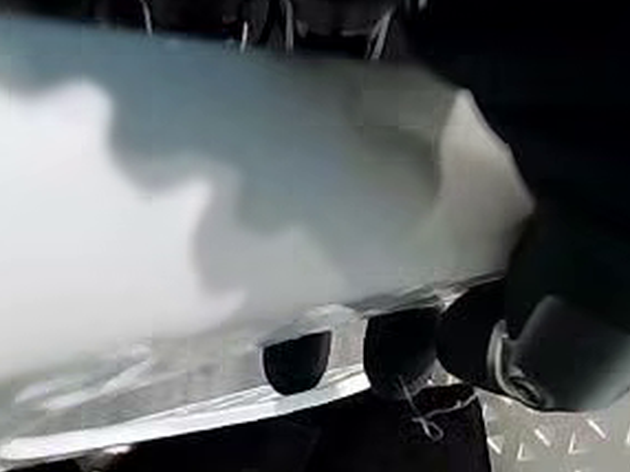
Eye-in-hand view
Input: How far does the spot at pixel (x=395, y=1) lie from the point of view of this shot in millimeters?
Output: That's 72 millimetres.
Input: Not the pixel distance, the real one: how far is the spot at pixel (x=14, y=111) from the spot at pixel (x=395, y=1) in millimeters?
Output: My estimate is 38 millimetres.
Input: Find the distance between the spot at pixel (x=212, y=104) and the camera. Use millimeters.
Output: 76 millimetres from the camera.
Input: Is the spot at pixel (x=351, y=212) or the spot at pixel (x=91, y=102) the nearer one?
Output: Closer: the spot at pixel (x=91, y=102)
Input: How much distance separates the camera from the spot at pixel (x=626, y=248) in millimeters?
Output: Around 73 millimetres.
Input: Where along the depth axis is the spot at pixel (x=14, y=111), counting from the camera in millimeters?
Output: 63 millimetres, roughly.
